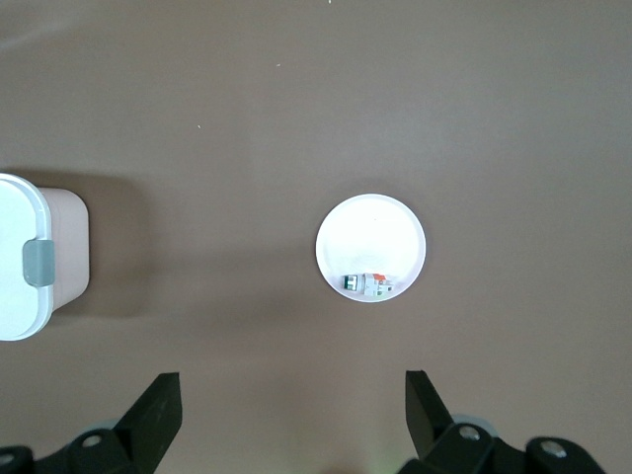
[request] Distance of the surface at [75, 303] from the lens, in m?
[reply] 0.694 metres
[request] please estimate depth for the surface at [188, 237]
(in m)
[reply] 0.672 metres
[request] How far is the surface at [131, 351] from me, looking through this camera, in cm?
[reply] 70.3 centimetres
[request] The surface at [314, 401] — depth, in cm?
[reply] 70.4 centimetres
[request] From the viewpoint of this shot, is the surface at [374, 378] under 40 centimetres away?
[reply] no
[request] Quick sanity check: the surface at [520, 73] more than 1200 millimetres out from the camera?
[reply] no
